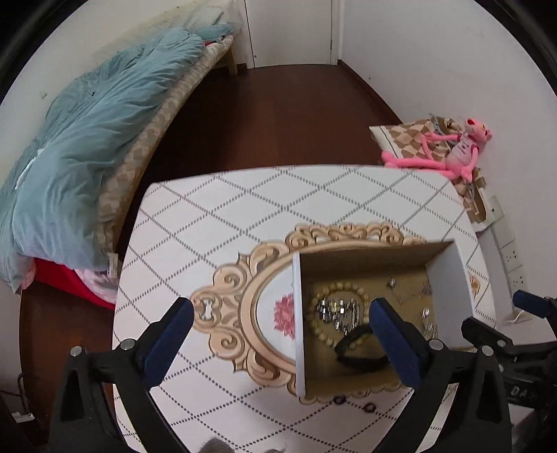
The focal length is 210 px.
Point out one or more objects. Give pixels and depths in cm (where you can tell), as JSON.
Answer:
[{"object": "pink plush toy", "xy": [453, 150], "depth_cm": 52.2}, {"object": "blue quilt", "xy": [87, 157]}, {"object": "beaded bracelet", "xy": [345, 288]}, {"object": "silver chain", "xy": [336, 310]}, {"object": "black band", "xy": [348, 359]}, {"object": "white patterned table", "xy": [226, 216], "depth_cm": 28.3}]

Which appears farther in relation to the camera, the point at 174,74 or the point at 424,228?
the point at 174,74

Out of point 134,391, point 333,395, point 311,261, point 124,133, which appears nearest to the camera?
point 134,391

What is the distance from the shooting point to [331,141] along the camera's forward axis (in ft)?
3.276

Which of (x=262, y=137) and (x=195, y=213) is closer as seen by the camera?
(x=195, y=213)

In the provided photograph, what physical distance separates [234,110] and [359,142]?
0.818 m

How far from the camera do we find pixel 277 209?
282 millimetres

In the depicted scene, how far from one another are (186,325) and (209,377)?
5.66 inches

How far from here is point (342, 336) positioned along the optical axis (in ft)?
0.654

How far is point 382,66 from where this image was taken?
940 millimetres

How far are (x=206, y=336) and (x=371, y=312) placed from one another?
0.184m

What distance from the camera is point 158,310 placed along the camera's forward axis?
0.739 ft

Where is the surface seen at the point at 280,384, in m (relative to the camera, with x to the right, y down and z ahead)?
(0.000, 0.153, 0.184)

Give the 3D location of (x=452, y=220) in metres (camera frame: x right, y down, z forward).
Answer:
(0.271, -0.025, 0.256)

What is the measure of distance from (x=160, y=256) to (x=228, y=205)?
0.121 metres

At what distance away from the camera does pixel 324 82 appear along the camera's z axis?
1.383 meters

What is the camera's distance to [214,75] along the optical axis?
1.647m

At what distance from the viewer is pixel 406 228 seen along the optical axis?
25.7 centimetres
